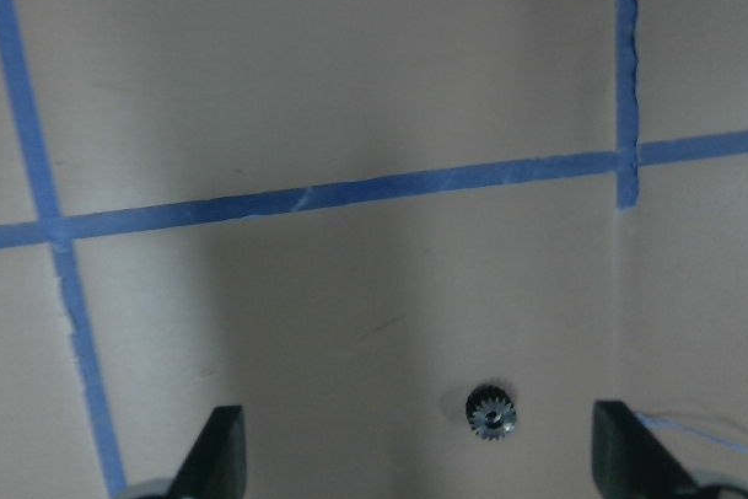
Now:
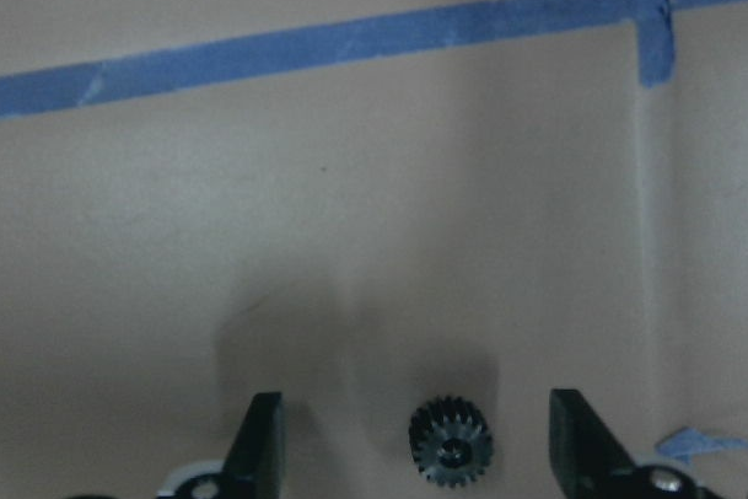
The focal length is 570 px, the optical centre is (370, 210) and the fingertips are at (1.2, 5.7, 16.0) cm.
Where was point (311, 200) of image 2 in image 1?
[418, 268]
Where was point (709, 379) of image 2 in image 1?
[650, 383]
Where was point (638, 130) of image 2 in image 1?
[614, 234]
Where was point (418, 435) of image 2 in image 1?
[472, 408]
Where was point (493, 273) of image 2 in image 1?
[521, 314]
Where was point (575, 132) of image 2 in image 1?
[576, 233]
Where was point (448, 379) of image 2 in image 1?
[491, 376]
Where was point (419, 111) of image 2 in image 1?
[485, 219]
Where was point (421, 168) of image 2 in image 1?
[484, 252]
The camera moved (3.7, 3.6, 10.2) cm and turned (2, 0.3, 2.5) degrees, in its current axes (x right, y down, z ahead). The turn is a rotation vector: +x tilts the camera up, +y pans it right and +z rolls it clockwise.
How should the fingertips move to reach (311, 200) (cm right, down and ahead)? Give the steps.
Match in image 1: (418, 268)
Lens distortion: small
With the camera's turn undone = (418, 268) rotated by (-2, -0.3, -2.5) degrees = (418, 286)
Disparity in x = 418 − 311 = 107 px
Pixels from centre = 418 − 370 = 48 px
Depth = (focal length × move right − pixels from centre × move ahead) / disparity = (570 × 3.7 − 48 × 10.2) / 107 = (2109 − 489.6) / 107 = 1619.4 / 107 = 15.1 cm
Right of the camera = (x − centre x) × depth / focal length = (311 − 370) × 15.1 / 570 = -1.6 cm
Down from the camera = (y − centre y) × depth / focal length = (200 − 210) × 15.1 / 570 = -0.3 cm
From the fingertips = (right, down, depth) − fingertips = (-1.6, -0.3, 15.1) − (1.2, 5.7, 16.0) = (-2.8, -6.0, -0.9) cm
Between the fingers? no
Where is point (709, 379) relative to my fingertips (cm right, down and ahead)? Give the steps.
Match in image 1: (650, 383)
Lens distortion: small
With the camera's turn undone = (650, 383) rotated by (-2, -0.3, -2.5) degrees = (657, 392)
Disparity in x = 657 − 709 = -52 px
Pixels from centre = 657 − 370 = 287 px
Depth = (focal length × move right − pixels from centre × move ahead) / disparity = (570 × 3.7 − 287 × 10.2) / (-52) = (2109 − 2927.4) / (-52) = -818.4 / (-52) = 15.7 cm
Right of the camera = (x − centre x) × depth / focal length = (709 − 370) × 15.7 / 570 = 9.3 cm
Down from the camera = (y − centre y) × depth / focal length = (379 − 210) × 15.7 / 570 = 4.7 cm
From the fingertips = (right, down, depth) − fingertips = (9.3, 4.7, 15.7) − (1.2, 5.7, 16.0) = (8.1, -1.0, -0.3) cm
Between the fingers? no
